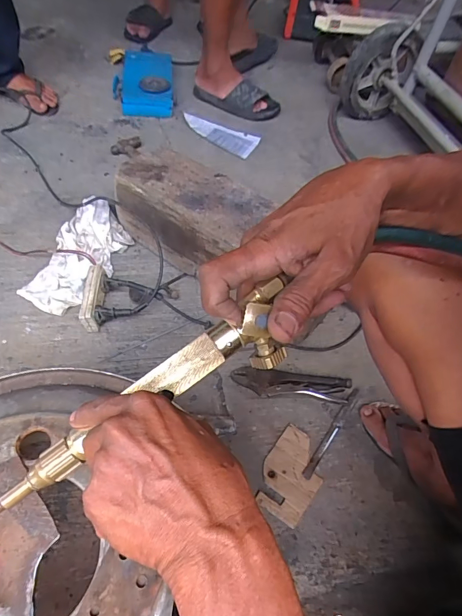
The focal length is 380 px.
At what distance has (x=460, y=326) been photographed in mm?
411

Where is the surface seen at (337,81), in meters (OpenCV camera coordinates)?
(0.366, -0.779, 1.580)

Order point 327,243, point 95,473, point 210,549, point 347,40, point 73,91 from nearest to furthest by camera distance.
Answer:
1. point 210,549
2. point 95,473
3. point 327,243
4. point 73,91
5. point 347,40

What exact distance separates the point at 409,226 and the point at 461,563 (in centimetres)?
51.4

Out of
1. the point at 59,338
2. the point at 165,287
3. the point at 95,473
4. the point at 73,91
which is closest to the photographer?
the point at 95,473

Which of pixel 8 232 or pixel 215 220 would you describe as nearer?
pixel 215 220

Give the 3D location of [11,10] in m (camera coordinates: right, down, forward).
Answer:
(-0.595, -0.773, 1.124)

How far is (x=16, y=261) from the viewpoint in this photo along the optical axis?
2.668 ft

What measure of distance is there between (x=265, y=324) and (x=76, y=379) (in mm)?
312

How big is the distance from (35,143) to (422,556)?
1.285 m

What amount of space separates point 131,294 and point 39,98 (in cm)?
82.2

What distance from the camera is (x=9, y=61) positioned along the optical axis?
121.0cm

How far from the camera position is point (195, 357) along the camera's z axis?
0.277 meters

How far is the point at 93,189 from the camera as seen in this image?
1032 millimetres

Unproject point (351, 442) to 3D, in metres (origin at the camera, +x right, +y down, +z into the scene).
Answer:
(0.205, 0.238, 0.650)

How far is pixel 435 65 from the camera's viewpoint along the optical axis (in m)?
1.365

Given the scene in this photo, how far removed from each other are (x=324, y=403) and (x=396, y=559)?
0.864 feet

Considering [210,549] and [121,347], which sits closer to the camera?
[210,549]

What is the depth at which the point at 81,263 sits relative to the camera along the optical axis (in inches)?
31.44

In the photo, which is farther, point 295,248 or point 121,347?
point 121,347

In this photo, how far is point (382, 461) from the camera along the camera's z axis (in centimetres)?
63.6

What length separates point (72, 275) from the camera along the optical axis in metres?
0.781

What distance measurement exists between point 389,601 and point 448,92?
1322mm
